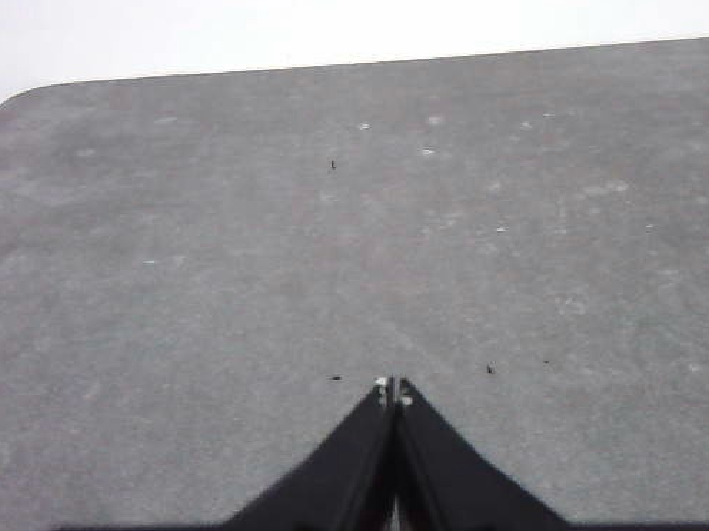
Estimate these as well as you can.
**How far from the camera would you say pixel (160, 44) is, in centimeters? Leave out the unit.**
73.8

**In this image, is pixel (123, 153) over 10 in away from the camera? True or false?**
True.

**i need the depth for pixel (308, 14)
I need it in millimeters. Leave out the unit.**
725

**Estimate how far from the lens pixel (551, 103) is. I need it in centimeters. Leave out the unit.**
60.9

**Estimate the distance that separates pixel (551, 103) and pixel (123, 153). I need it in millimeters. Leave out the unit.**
391

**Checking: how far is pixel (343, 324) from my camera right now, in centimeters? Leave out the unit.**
34.9

